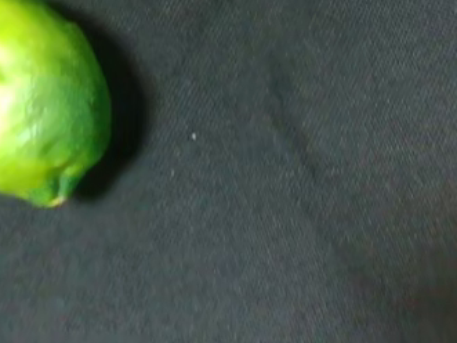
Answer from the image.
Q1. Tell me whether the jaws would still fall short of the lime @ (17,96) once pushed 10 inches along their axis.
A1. no

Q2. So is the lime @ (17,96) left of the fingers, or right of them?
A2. That's left.

